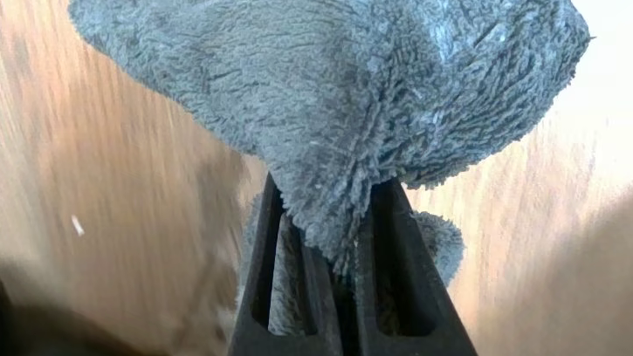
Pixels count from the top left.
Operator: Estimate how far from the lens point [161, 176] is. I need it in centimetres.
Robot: 48.8 cm
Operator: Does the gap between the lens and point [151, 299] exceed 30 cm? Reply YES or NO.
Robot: YES
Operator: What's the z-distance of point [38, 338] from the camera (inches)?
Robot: 21.7 in
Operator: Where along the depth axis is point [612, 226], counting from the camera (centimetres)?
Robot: 53.7 cm
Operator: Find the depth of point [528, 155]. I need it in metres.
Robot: 0.502 m
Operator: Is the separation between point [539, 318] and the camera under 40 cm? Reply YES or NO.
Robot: NO
